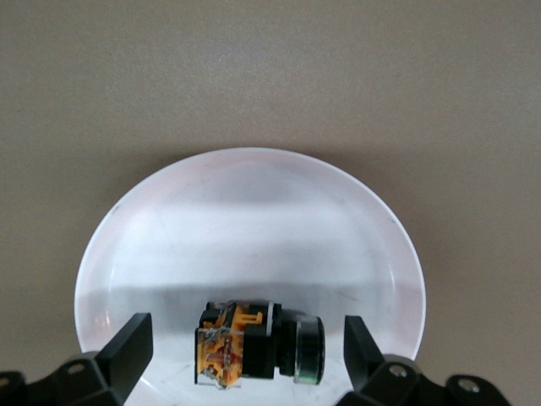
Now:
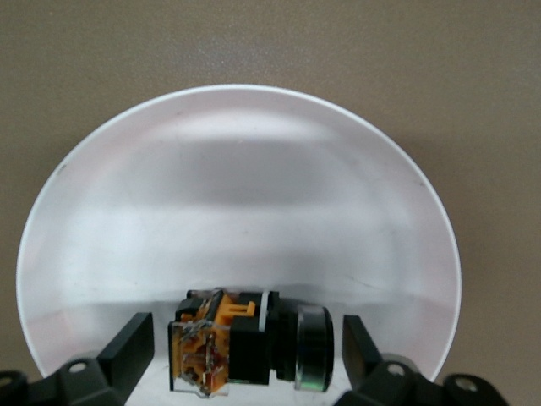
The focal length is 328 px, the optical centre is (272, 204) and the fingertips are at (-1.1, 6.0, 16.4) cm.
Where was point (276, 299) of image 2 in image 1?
[279, 310]
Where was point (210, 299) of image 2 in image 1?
[225, 310]
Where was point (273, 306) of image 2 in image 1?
[277, 316]
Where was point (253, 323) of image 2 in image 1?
[261, 330]
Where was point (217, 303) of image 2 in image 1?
[232, 313]
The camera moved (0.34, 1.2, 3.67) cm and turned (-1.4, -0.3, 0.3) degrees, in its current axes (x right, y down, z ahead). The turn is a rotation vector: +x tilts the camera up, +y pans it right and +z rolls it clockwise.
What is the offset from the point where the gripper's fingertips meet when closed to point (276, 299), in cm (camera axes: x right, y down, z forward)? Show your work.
Match in image 1: (279, 310)
Lens distortion: small
Without the rotation = (279, 310) rotated by (1.4, 0.3, -0.3) degrees = (281, 301)
Parallax in x = 281 - 276 = 5 px, too small to triangulate
Estimated depth: about 14.9 cm
Right of the camera = (x - centre x) * depth / focal length = (276 - 272) * 14.9 / 328 = 0.2 cm
Down from the camera = (y - centre y) * depth / focal length = (299 - 204) * 14.9 / 328 = 4.3 cm
Offset = (right, down, depth) - fingertips = (0.2, 4.3, 14.9) - (-1.1, 6.0, 16.4) = (1.3, -1.7, -1.5) cm
Would the fingertips close on that exact spot? maybe
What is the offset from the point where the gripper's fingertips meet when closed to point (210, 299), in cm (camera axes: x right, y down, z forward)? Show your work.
Match in image 1: (225, 310)
Lens distortion: small
Without the rotation = (225, 310) rotated by (1.4, 0.3, -0.3) degrees = (228, 301)
Parallax in x = 228 - 210 = 18 px
Pixels from centre = 228 - 272 = -44 px
Depth = (focal length * move right - pixels from centre * move ahead) / parallax = (328 * 0.34 - (-44) * 3.67) / 18 = (111.52 - (-161.48)) / 18 = 273 / 18 = 15.2 cm
Right of the camera = (x - centre x) * depth / focal length = (210 - 272) * 15.2 / 328 = -2.9 cm
Down from the camera = (y - centre y) * depth / focal length = (299 - 204) * 15.2 / 328 = 4.4 cm
Offset = (right, down, depth) - fingertips = (-2.9, 4.4, 15.2) - (-1.1, 6.0, 16.4) = (-1.8, -1.6, -1.2) cm
Would the fingertips close on that exact spot? maybe
